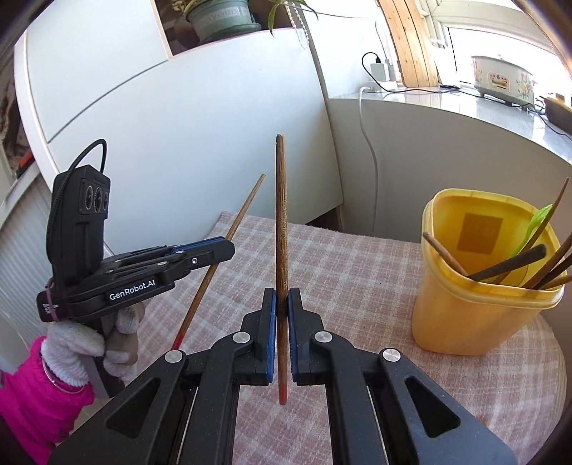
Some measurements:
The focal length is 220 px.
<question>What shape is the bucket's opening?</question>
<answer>rounded</answer>
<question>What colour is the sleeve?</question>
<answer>bright pink</answer>
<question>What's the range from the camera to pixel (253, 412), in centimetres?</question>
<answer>17.8 centimeters</answer>
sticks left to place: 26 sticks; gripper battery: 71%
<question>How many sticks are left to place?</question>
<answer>26 sticks</answer>
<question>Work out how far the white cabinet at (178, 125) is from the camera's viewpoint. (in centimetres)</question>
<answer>35.4 centimeters</answer>
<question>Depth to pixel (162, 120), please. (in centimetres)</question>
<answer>33.3 centimeters</answer>
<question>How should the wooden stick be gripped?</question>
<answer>gently, near its middle</answer>
